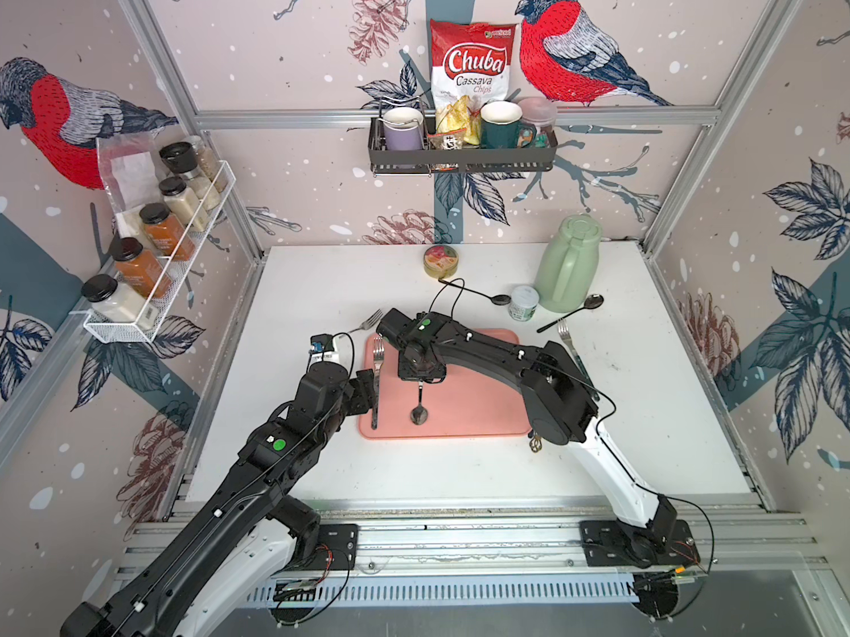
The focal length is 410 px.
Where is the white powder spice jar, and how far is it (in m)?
(113, 302), 0.612 m
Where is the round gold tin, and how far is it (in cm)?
(440, 262), 115.8 cm
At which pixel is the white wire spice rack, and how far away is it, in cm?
(130, 313), 63.4 cm
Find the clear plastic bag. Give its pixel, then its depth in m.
(132, 187), 0.720 m
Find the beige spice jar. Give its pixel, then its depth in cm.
(183, 204), 77.4 cm
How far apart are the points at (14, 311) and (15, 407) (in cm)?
12.8
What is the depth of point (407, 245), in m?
1.271
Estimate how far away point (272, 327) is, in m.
1.064
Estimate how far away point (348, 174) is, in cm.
110.3
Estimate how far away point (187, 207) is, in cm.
78.0
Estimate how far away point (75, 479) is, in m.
0.648
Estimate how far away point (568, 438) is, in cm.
58.1
